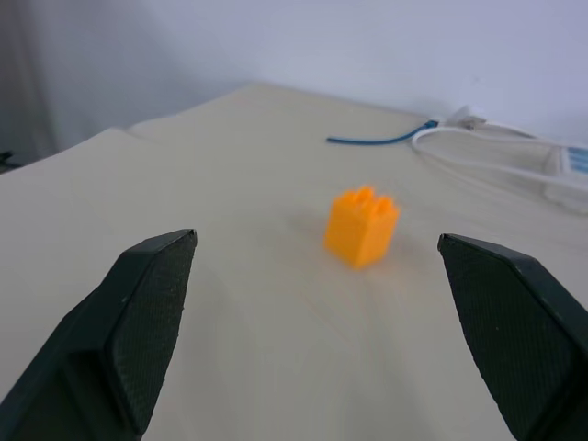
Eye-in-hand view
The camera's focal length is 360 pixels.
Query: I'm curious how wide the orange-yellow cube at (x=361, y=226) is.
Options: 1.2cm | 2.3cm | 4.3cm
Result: 4.3cm
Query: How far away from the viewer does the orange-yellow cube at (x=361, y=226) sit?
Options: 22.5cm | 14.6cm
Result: 22.5cm
